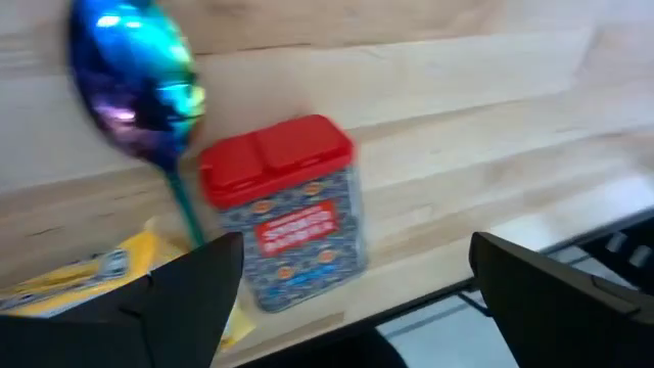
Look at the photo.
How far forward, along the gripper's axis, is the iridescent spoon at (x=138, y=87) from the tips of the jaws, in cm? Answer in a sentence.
To be level with the iridescent spoon at (x=138, y=87), the gripper must still advance 3.0 cm.
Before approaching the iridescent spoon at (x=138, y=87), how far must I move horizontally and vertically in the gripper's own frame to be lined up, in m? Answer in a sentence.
The sideways and vertical offset from the gripper's axis to the iridescent spoon at (x=138, y=87) is 0.081 m to the left and 0.049 m up.
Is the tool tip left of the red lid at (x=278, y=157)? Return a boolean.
False
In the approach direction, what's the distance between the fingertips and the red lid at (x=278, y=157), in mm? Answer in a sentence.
The forward distance from the fingertips along the tool axis to the red lid at (x=278, y=157) is 35 mm.
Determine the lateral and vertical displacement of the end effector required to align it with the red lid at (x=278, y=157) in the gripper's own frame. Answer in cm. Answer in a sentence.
The in-plane displacement from the gripper axis to the red lid at (x=278, y=157) amounts to 3.1 cm to the left and 2.0 cm up.
